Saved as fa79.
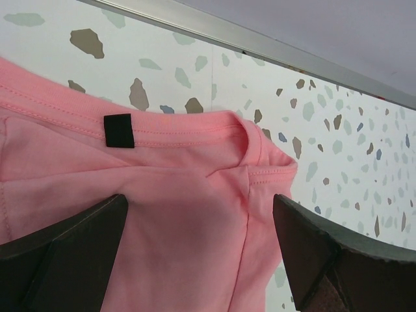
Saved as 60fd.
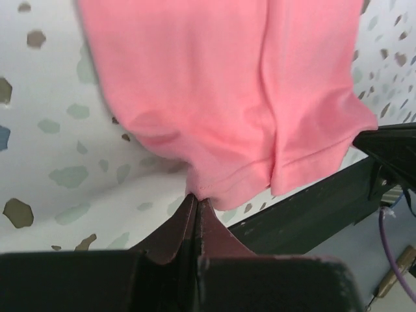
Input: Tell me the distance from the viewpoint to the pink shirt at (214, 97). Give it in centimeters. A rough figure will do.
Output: Approximately 17 cm
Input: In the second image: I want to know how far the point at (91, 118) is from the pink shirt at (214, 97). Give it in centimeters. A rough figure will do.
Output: Approximately 8 cm
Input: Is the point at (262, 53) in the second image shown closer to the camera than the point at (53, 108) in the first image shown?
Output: No
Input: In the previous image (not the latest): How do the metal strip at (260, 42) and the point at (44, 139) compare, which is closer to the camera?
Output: The point at (44, 139)
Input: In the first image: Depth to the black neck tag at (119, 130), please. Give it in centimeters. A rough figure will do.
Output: Approximately 14 cm
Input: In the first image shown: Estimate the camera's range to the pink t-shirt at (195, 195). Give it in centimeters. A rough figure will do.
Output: Approximately 17 cm
